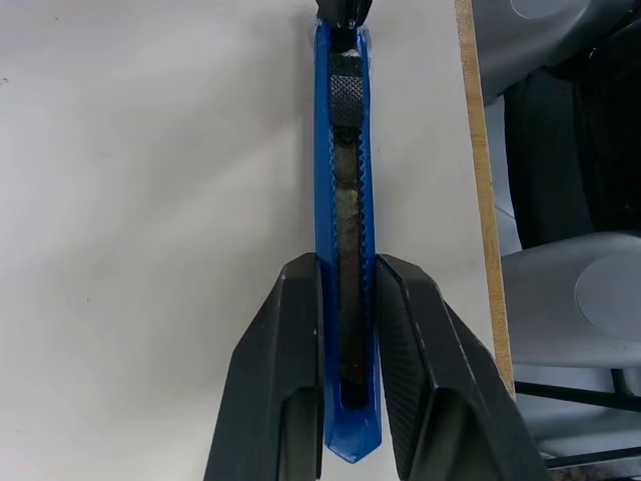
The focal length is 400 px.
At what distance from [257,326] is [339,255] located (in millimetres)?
30

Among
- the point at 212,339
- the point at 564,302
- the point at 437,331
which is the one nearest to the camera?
the point at 437,331

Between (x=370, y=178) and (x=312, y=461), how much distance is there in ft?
0.211

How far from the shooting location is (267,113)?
0.368 ft

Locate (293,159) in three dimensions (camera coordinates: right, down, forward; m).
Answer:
(-0.007, -0.023, 0.111)

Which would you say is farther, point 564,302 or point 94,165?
point 564,302

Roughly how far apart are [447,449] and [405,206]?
0.223 feet

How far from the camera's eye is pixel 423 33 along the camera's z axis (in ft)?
0.408

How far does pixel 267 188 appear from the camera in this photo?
108 mm

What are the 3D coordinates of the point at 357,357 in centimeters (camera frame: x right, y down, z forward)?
(0.8, 2.6, 9.0)

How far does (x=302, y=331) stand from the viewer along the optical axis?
0.066 meters

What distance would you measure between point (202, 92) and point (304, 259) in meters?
0.059

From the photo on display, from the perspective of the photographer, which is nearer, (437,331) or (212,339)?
(437,331)

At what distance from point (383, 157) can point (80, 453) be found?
108mm

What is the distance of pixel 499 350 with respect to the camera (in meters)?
0.112

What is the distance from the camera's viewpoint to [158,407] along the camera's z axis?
0.095 m

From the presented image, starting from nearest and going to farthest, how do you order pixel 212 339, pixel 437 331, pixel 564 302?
pixel 437 331 → pixel 212 339 → pixel 564 302

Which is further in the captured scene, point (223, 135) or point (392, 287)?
point (223, 135)

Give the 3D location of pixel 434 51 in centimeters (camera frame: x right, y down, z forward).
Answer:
(3.6, -6.0, 12.4)

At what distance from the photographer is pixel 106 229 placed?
0.100 metres

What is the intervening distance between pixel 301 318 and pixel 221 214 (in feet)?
0.155

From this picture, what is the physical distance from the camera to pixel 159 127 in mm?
106

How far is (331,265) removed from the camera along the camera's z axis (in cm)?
9.2
